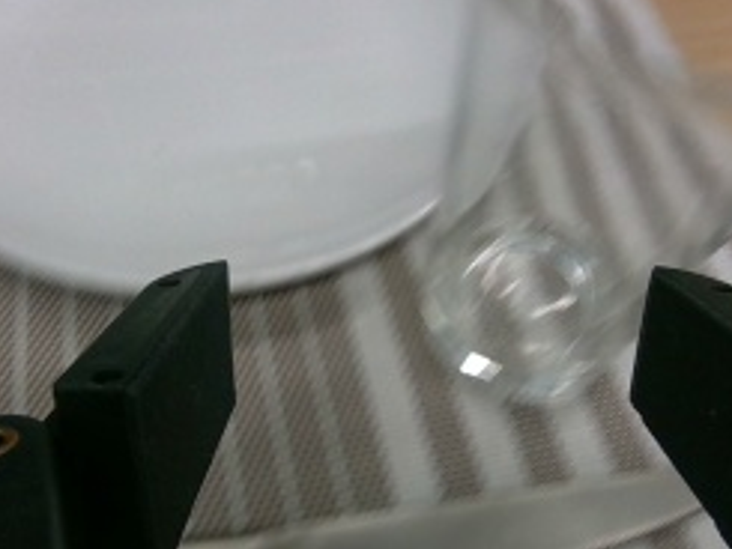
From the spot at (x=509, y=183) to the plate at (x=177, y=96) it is 0.150 meters.
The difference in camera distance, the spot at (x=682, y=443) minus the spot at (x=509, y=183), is -0.022 meters.
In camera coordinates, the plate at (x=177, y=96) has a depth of 0.225 meters.
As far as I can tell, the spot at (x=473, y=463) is 0.164 meters from the camera.
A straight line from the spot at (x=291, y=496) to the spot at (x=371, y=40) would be 0.167 meters long.
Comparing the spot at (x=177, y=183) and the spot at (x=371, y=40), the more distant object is the spot at (x=371, y=40).
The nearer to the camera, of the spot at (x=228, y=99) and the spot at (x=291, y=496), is the spot at (x=291, y=496).
